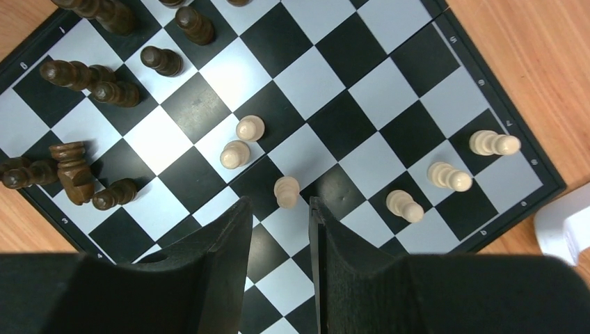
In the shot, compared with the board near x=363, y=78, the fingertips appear lower.
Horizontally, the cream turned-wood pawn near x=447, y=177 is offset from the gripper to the right.
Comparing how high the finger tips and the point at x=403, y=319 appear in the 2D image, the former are higher.
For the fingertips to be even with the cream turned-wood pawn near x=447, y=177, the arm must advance 1.0 inches.
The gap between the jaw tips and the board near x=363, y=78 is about 3.7 inches.
